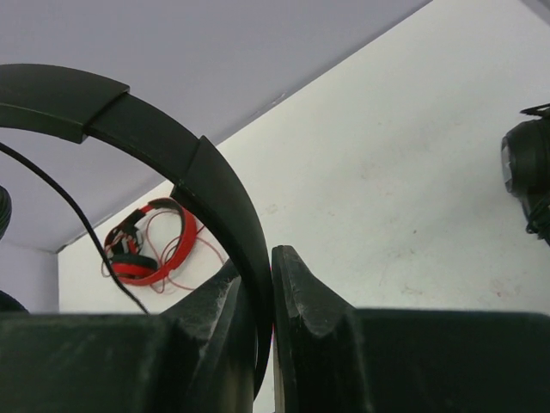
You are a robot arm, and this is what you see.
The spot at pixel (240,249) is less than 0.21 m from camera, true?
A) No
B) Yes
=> B
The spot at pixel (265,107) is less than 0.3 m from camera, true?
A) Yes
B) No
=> B
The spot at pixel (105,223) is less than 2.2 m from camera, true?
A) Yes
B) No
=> A
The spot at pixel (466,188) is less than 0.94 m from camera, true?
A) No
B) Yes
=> B
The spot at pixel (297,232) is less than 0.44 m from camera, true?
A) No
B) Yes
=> A
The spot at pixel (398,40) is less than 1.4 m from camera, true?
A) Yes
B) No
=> A
